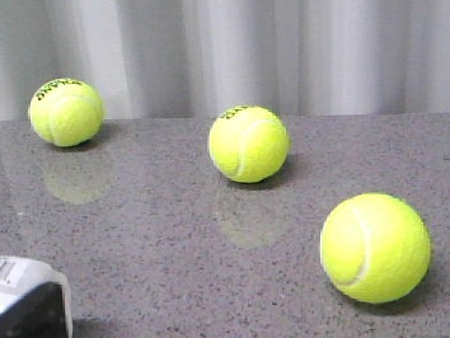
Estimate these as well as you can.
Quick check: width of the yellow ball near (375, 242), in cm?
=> 6.6
